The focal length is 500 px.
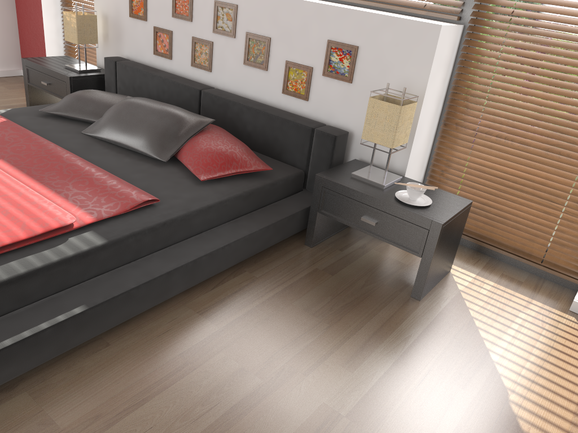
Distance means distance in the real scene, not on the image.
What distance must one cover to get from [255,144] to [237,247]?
978 millimetres

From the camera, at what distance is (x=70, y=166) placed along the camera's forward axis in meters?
2.47

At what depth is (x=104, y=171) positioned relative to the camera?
2.48 m

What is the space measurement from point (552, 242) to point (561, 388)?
0.91 m

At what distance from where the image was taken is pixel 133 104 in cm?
296

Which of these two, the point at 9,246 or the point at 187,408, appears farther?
the point at 9,246

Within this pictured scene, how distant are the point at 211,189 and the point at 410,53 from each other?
48.3 inches

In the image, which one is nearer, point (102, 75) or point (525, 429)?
point (525, 429)

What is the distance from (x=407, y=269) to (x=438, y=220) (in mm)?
494

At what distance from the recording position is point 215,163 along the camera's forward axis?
2.63m

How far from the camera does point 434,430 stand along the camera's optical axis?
1726 mm

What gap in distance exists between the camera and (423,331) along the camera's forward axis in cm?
221

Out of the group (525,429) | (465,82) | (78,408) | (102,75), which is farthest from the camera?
(102,75)

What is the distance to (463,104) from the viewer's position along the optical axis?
9.00 ft

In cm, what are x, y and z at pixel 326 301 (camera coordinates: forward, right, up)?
(232, 17, -40)

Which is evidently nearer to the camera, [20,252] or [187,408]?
[187,408]

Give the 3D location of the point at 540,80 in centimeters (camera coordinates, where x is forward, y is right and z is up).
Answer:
(247, 124, 67)

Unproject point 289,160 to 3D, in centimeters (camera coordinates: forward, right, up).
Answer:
(300, 1, 34)

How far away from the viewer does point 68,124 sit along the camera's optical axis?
3.12 m

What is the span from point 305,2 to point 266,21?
31 centimetres

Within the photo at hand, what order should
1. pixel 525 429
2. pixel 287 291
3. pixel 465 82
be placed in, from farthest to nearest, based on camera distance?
pixel 465 82 > pixel 287 291 > pixel 525 429

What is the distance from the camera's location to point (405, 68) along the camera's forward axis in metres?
2.59

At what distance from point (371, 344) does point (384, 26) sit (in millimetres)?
1612
